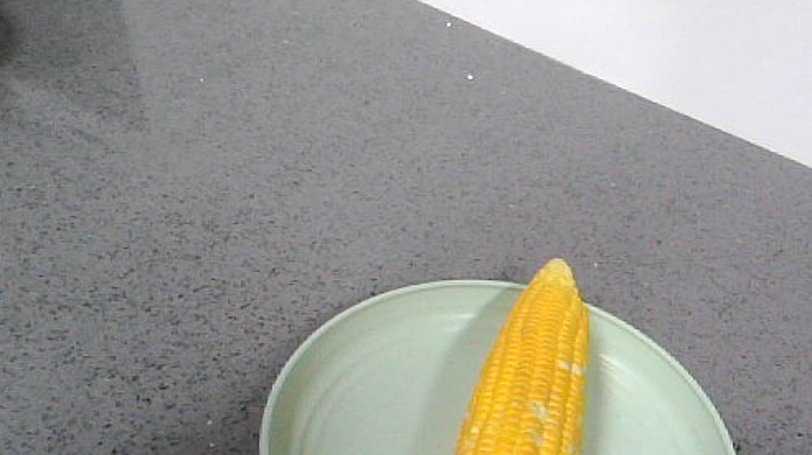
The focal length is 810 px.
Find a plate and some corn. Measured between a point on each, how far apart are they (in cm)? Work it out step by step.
Plate: pixel (367, 404), depth ≈ 35.7 cm
Corn: pixel (520, 431), depth ≈ 30.4 cm
Gap across the image ≈ 6.7 cm
Depth gap = 35.7 - 30.4 = 5.3 cm
Distance = √(gap across the image² + depth gap²) = √(6.7² + 5.3²) = 8.5 cm
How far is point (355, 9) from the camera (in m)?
0.68
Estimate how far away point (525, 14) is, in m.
0.67
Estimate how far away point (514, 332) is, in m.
0.35
